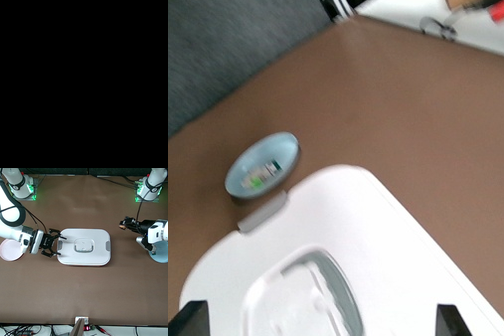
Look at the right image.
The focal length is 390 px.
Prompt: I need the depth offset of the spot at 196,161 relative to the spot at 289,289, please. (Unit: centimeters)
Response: 77.6 centimeters

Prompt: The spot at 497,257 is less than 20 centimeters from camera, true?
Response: no

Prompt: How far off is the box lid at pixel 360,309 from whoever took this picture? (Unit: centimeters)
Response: 27.6 centimeters

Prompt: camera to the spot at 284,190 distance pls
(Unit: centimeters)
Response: 75.2 centimeters

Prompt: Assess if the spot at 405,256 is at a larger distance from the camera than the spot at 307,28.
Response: no

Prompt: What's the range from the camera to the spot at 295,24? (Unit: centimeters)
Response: 140.2 centimeters

